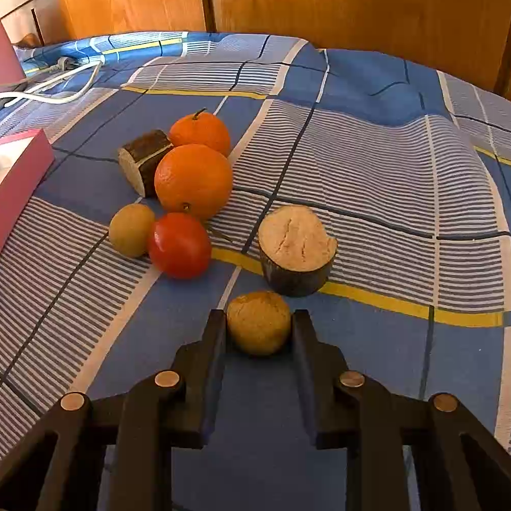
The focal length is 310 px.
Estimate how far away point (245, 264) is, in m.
0.147
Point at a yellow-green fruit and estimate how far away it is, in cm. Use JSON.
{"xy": [130, 228], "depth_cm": 14.3}
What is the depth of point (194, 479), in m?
0.084
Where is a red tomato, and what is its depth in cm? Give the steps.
Pixel: (178, 240)
Edge pixels: (179, 213), (179, 278)
Size in the image = 278 - 213 = 65 px
Real size ≈ 2.9 cm
Depth = focal length * real size / size in the image = 310 * 2.9 / 65 = 13.8 cm
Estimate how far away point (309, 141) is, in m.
0.207
